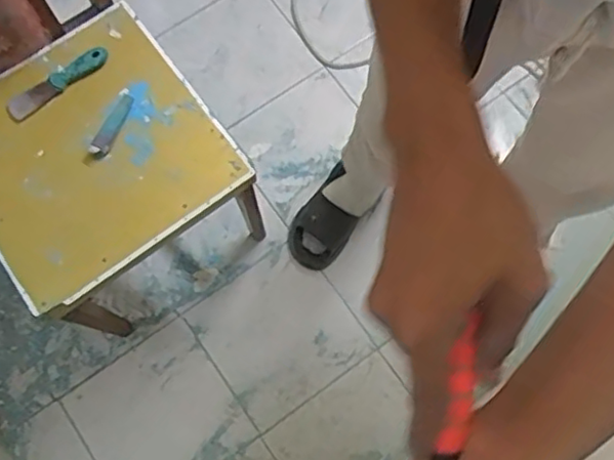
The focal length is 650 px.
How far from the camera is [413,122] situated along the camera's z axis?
0.316 m

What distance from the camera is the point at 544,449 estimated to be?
0.327 m

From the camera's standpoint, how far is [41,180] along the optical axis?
3.300ft

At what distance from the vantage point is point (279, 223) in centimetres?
141.2

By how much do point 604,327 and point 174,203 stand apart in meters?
0.752

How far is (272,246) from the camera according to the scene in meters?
1.406

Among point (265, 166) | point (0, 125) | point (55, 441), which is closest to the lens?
point (0, 125)

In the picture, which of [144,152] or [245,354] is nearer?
[144,152]

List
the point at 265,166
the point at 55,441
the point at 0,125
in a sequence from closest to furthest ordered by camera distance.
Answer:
1. the point at 0,125
2. the point at 55,441
3. the point at 265,166

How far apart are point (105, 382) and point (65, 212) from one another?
18.80 inches

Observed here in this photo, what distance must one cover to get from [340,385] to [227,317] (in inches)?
10.83

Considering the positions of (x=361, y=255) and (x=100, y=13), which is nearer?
(x=100, y=13)

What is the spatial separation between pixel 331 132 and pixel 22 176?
0.696 m

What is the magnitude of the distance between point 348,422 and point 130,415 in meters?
0.437

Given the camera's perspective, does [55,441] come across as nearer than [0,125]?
No

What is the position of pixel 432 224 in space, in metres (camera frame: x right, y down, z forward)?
(0.059, -0.003, 0.307)

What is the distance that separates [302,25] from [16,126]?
770mm

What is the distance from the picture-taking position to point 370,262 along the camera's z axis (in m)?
1.409

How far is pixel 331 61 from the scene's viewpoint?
1.521 m

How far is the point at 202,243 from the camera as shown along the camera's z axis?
1.395m

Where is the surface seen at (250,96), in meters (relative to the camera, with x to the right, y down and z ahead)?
(-0.131, -0.309, 1.492)

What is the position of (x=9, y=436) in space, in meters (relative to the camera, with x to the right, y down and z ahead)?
(-0.587, 0.407, 1.282)

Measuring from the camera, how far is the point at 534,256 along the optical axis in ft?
0.991
